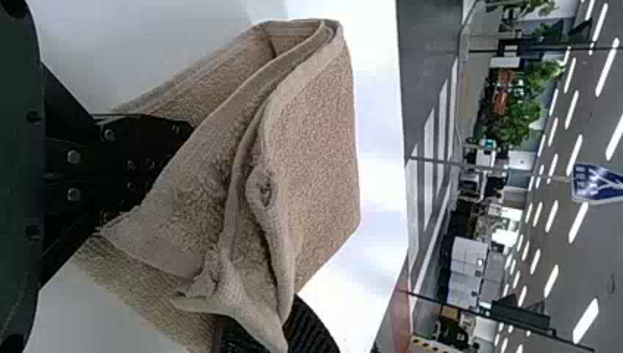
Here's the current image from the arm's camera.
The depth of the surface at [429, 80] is 11.0 ft.
